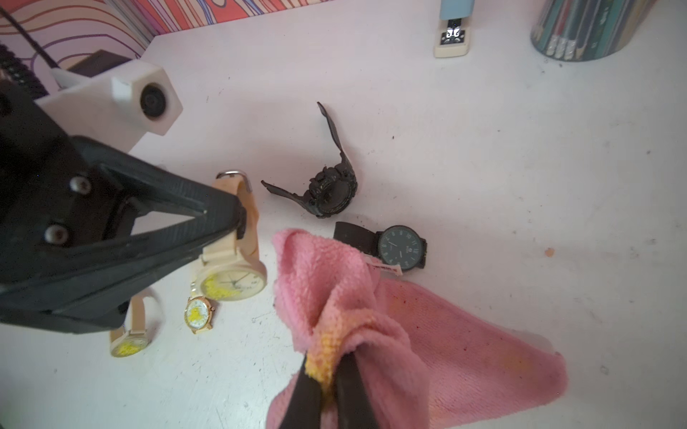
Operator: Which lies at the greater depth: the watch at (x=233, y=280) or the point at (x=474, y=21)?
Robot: point at (x=474, y=21)
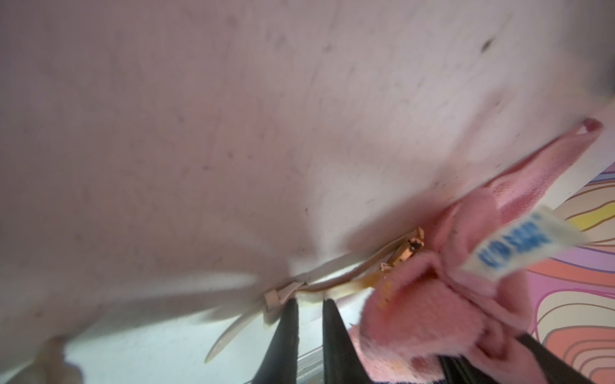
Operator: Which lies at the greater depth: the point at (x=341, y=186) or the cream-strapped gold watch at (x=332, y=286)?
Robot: cream-strapped gold watch at (x=332, y=286)
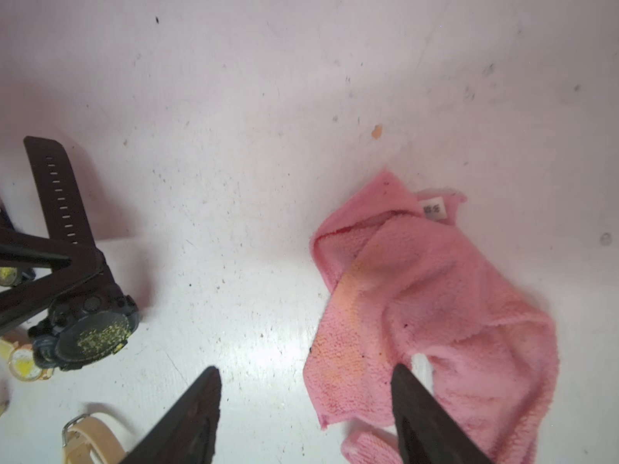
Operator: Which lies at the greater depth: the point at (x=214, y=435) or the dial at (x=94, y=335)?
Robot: dial at (x=94, y=335)
